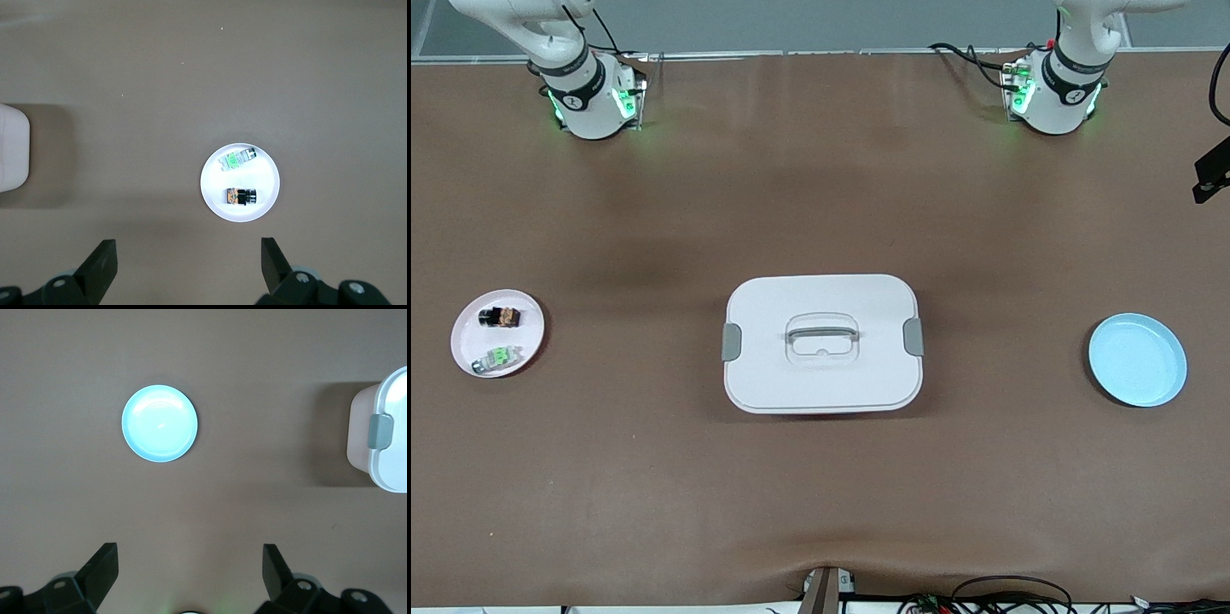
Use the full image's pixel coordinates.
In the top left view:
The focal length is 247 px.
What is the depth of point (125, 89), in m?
0.597
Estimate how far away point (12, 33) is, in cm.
60.5
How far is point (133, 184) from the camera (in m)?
0.593
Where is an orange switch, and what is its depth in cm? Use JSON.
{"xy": [240, 197], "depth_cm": 55.9}
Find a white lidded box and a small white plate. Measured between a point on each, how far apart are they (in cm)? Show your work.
White lidded box: at (12, 155), depth: about 52.3 cm
Small white plate: at (267, 183), depth: about 58.5 cm
Difference across the image: about 56.4 cm
Depth difference = 58.5 - 52.3 = 6.2 cm
Straight-line distance = sqrt(difference across the image^2 + depth difference^2) = sqrt(56.4^2 + 6.2^2) = 56.7 cm
